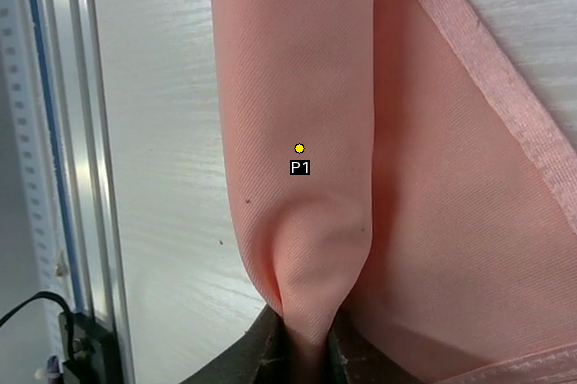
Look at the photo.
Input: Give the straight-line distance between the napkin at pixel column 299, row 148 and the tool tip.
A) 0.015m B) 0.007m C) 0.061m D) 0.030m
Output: C)
